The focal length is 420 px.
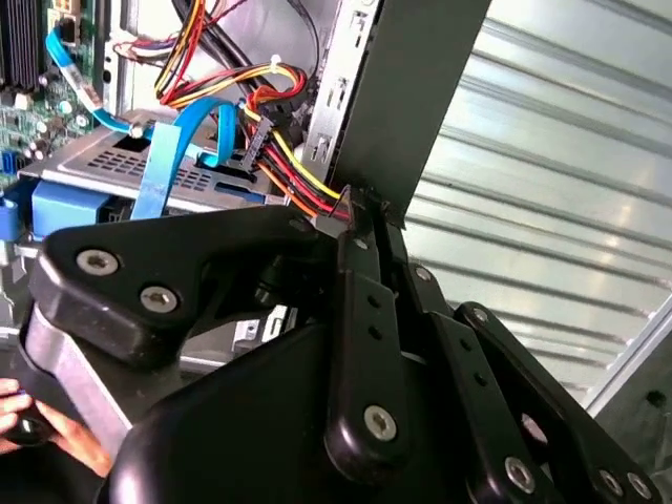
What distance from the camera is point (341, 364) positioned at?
73 millimetres

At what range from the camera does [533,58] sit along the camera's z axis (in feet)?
1.045

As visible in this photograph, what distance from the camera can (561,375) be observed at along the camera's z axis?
0.502 meters

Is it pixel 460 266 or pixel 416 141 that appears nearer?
pixel 416 141

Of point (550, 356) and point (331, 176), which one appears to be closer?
point (331, 176)

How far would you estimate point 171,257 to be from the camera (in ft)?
0.262

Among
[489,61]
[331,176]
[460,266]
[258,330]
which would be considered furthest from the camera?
[460,266]

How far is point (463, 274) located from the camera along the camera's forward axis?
16.43 inches

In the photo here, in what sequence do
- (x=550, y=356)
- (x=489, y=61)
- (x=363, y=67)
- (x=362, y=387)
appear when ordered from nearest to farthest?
(x=362, y=387), (x=363, y=67), (x=489, y=61), (x=550, y=356)

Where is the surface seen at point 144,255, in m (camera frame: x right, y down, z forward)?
(-0.035, 0.001, 0.077)

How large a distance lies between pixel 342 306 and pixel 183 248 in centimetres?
3.5

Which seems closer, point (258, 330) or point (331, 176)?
point (331, 176)

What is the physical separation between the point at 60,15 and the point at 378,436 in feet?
1.057

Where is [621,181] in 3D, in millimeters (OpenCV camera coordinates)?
(262, -63, 376)

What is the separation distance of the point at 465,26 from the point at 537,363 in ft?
0.376

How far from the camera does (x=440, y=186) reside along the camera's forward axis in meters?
0.367

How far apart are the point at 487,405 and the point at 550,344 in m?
0.460

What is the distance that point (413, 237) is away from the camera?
15.42 inches

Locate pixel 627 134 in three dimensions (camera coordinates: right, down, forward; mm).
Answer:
(253, -99, 355)

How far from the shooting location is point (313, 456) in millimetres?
62

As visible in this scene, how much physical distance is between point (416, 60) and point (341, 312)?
4.18 inches

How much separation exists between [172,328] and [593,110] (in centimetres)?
38.8

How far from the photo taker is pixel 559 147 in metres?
0.356
